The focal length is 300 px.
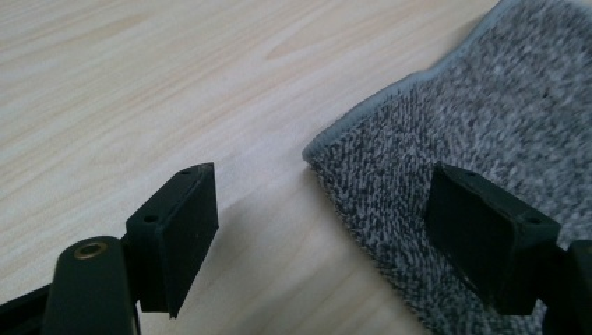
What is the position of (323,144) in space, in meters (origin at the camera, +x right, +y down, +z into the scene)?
(0.009, -0.008, 0.101)

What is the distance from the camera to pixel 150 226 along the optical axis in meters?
0.062

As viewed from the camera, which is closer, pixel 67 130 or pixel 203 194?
pixel 203 194

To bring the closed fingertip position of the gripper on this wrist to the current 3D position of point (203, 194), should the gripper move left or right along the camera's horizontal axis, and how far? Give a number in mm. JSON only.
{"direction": "left", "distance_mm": 35}

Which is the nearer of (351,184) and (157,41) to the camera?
(351,184)

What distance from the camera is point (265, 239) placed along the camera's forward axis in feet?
0.360

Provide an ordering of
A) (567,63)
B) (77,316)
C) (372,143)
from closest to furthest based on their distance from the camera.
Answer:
(77,316), (372,143), (567,63)

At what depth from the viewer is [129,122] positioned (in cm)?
12.7

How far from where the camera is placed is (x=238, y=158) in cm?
12.1

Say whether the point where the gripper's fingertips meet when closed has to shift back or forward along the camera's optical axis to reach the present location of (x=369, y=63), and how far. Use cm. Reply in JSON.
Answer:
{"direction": "forward", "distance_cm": 2.5}

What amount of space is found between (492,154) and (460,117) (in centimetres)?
1.7

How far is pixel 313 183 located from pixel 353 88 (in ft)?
0.161

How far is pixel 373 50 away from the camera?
0.141m

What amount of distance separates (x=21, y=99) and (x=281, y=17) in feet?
0.397

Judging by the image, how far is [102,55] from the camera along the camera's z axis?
0.456 feet

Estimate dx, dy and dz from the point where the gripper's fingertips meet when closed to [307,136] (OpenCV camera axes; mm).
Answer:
(-5, -20, 11)

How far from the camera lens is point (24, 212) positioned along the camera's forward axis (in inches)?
4.44

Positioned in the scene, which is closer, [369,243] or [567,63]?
[369,243]

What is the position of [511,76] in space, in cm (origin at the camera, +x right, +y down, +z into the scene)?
(8.8, -3.7, 12.2)

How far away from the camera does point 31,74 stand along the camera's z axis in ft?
0.442

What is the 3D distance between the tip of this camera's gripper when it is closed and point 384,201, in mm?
25

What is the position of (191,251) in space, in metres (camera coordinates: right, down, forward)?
(-0.026, 0.021, 0.076)

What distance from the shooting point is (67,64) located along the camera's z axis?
0.137 metres

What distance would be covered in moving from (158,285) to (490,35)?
156 millimetres

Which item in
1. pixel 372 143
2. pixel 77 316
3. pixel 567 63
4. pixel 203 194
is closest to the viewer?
pixel 77 316

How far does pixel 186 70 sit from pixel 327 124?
6.8cm

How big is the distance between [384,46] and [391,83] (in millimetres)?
22
